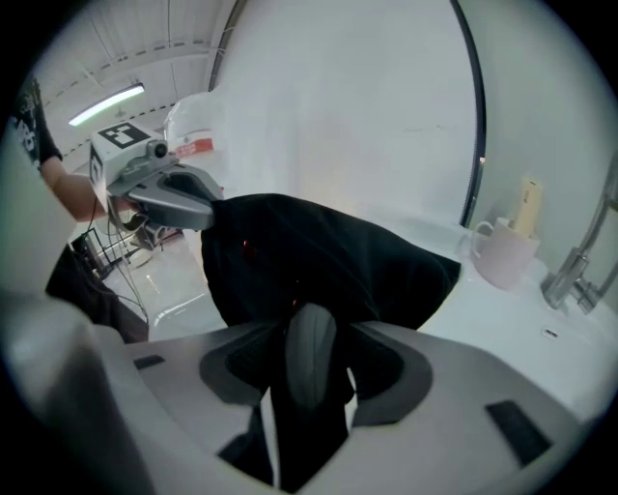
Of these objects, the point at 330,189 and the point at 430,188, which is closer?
the point at 430,188

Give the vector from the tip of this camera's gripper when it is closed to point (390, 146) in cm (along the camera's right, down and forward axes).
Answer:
(19.7, -28.8, 17.6)

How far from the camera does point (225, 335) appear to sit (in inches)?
2.67

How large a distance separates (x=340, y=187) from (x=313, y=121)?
10.26 inches

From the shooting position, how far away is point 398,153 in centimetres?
27.5

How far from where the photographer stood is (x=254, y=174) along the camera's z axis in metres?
0.83

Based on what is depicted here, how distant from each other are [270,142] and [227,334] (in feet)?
2.86

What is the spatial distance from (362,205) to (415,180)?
164 mm

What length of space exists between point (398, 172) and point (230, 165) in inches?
28.50

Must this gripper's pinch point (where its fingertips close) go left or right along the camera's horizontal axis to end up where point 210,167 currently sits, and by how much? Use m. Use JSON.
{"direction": "left", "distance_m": 0.441}

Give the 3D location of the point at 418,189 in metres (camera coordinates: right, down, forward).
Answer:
(0.242, -0.127, 0.272)

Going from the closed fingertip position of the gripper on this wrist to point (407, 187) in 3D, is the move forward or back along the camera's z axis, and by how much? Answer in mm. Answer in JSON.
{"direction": "forward", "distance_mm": 183}

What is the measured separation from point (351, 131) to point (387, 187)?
0.19 m

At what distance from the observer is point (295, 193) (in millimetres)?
667

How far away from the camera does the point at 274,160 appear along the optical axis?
2.329 ft

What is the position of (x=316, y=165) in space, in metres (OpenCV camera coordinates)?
(0.020, -0.294, 0.498)

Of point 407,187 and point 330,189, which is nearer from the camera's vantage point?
point 407,187

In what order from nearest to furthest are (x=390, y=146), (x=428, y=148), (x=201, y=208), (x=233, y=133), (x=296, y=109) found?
(x=201, y=208) < (x=428, y=148) < (x=390, y=146) < (x=296, y=109) < (x=233, y=133)

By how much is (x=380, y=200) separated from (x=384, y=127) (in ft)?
0.61

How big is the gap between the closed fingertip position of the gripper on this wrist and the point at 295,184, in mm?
631

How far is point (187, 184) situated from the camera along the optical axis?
13.3 centimetres

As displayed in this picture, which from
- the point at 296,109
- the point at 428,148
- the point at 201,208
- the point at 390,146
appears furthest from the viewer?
the point at 296,109

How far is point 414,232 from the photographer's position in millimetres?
274

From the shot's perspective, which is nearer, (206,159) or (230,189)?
(206,159)

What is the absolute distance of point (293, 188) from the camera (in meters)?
0.67

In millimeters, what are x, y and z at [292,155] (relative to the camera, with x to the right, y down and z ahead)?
(-82, -400, 583)

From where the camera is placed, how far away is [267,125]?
63.6 cm
